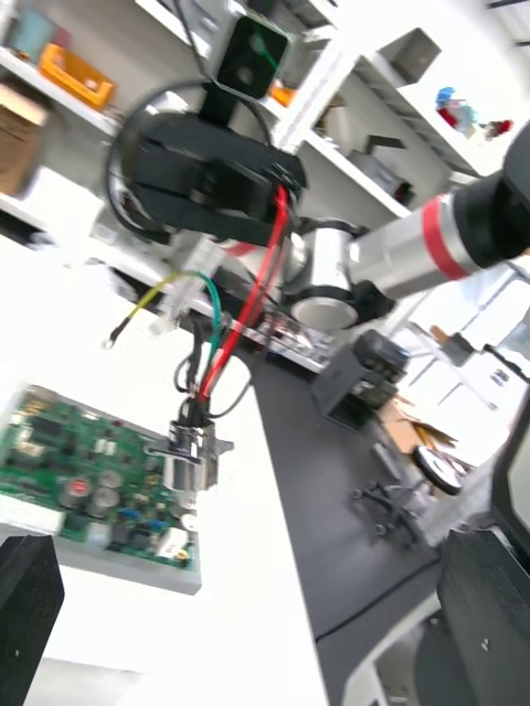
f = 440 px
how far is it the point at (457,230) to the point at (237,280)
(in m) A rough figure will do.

Around 2.7 metres.

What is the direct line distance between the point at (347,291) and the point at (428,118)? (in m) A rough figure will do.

Around 2.6 metres.

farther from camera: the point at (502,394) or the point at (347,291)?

The point at (502,394).

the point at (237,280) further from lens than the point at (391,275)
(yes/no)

Yes.

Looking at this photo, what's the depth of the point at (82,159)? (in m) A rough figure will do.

Around 2.5 metres.

